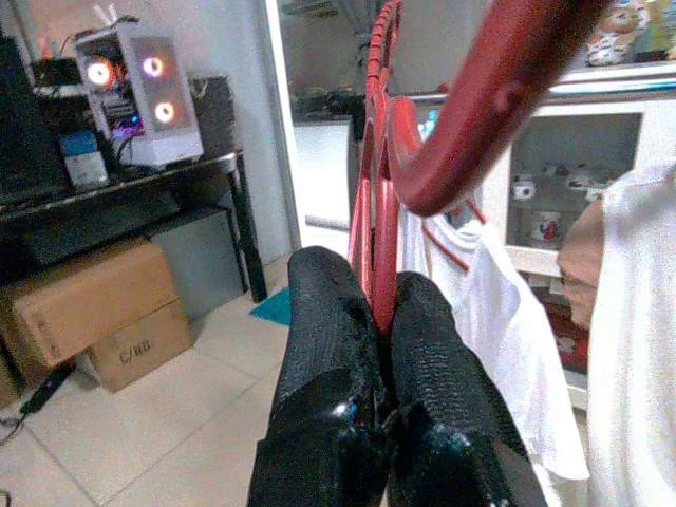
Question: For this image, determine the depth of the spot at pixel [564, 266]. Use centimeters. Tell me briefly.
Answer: In this image, the depth of the spot at pixel [564, 266] is roughly 56.4 centimeters.

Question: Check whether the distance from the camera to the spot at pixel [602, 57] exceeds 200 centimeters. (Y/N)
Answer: N

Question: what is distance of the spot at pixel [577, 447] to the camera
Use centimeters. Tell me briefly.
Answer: In this image, the depth of the spot at pixel [577, 447] is roughly 38.8 centimeters.

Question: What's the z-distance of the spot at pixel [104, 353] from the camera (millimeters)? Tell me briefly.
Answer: From the viewpoint of this photo, the spot at pixel [104, 353] is 1417 millimeters away.

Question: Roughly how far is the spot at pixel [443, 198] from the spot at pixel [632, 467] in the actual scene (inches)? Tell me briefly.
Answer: distance from the spot at pixel [443, 198] to the spot at pixel [632, 467] is roughly 23.6 inches

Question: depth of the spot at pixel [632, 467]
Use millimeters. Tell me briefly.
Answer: The distance from the camera to the spot at pixel [632, 467] is 495 millimeters.

